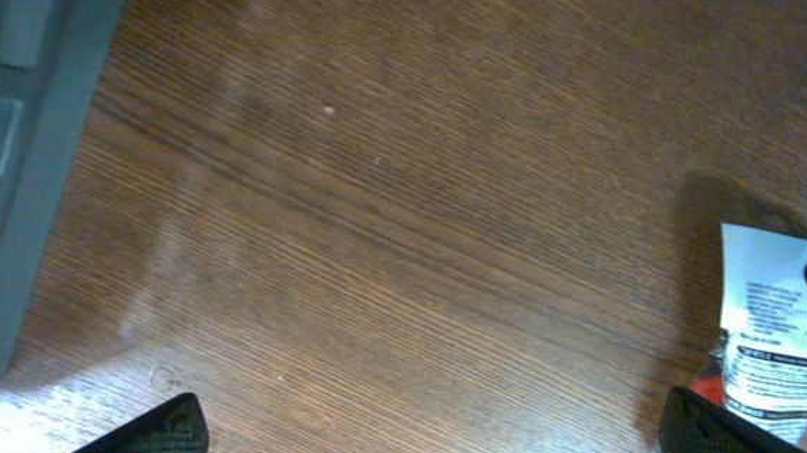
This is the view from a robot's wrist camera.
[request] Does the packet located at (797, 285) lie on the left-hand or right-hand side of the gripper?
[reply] right
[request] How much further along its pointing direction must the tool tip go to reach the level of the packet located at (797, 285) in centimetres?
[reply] about 7.8cm
